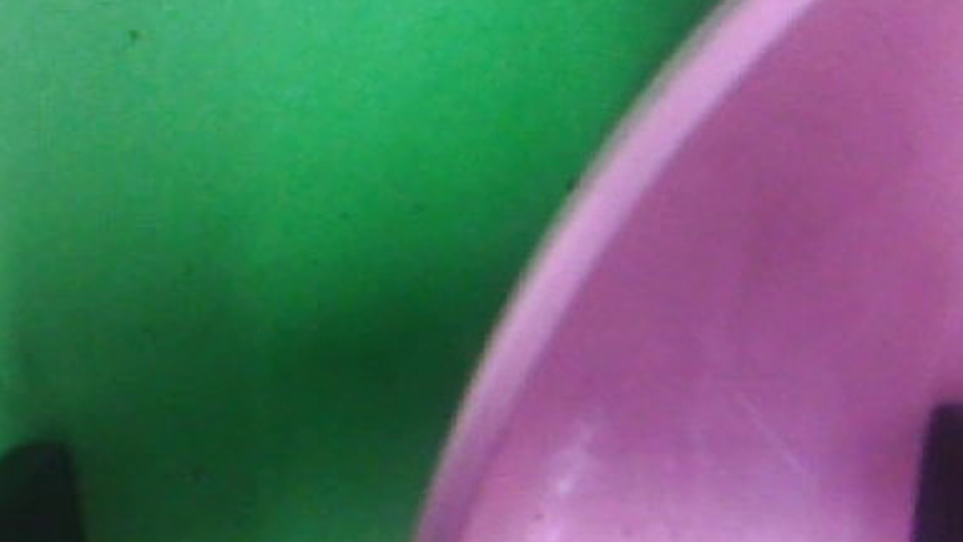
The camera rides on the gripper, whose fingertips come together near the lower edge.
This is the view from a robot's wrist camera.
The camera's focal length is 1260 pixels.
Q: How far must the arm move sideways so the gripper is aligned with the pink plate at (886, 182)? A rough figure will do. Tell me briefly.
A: Something like 34 mm right.
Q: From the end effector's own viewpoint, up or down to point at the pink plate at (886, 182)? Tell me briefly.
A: Up in the wrist-cam view.
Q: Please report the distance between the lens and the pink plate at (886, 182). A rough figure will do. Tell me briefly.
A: Roughly 108 mm.
